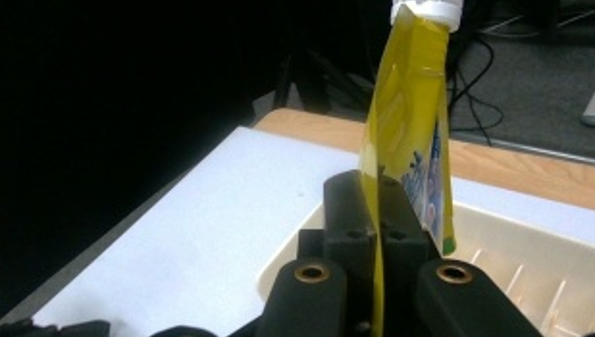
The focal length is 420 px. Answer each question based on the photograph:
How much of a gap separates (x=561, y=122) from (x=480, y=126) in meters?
0.263

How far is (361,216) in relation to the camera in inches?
3.44

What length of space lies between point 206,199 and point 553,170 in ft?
1.314

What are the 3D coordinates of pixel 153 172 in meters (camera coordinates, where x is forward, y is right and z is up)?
(1.269, -0.429, -0.013)

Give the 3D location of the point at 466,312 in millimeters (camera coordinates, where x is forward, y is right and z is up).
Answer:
(59, 25, -21)

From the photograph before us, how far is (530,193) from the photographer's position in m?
0.415

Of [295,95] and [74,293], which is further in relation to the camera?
[295,95]

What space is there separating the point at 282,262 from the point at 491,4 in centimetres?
220.8

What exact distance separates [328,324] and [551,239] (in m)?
0.251

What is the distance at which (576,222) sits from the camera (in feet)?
1.169

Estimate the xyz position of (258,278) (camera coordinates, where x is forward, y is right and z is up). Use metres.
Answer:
(0.296, -0.027, -0.078)

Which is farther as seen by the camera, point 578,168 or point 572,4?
point 572,4

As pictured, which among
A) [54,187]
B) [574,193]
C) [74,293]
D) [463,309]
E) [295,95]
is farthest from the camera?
[295,95]

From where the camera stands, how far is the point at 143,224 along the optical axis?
53.5 cm

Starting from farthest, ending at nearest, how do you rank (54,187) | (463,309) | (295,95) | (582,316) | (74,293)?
(295,95) > (54,187) > (74,293) > (582,316) > (463,309)

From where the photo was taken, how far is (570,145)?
131.8 centimetres

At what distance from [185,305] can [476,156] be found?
1.170 feet

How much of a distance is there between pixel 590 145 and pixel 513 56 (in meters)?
0.637

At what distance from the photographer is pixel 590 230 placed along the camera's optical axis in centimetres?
34.7

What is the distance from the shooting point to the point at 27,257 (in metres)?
1.046

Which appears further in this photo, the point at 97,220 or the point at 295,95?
the point at 295,95

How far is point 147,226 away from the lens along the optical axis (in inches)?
20.81

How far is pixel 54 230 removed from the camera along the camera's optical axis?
3.556 feet
